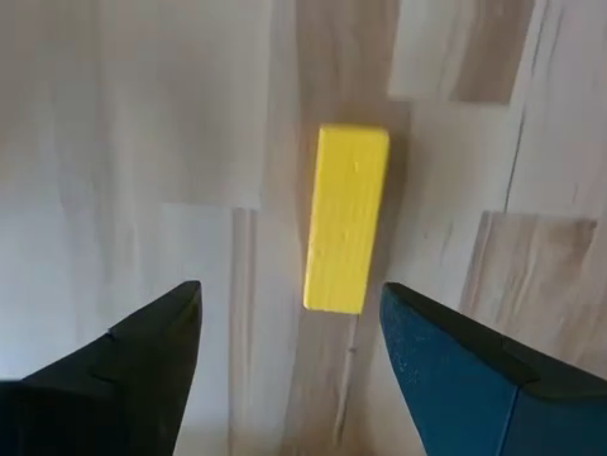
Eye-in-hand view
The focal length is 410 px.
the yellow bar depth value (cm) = 15
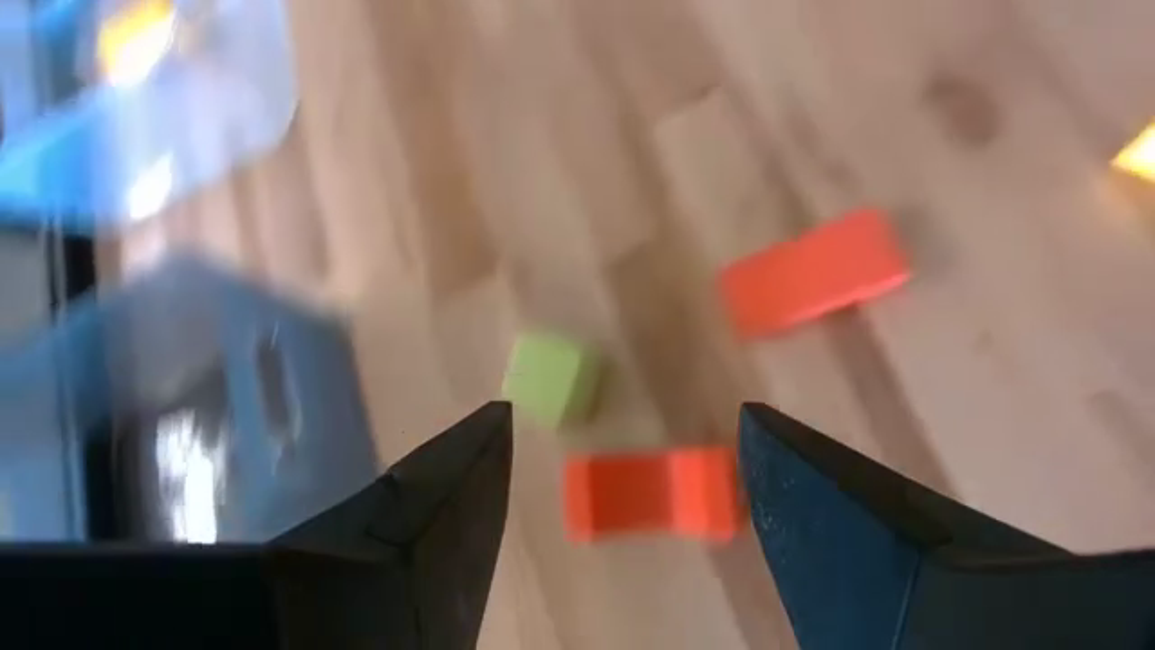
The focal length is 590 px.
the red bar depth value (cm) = 21
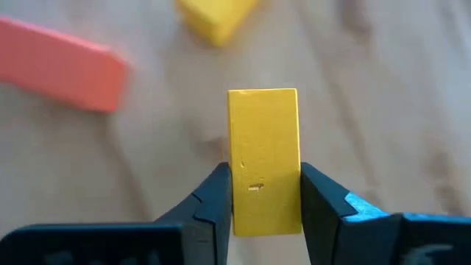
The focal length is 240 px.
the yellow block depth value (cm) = 9
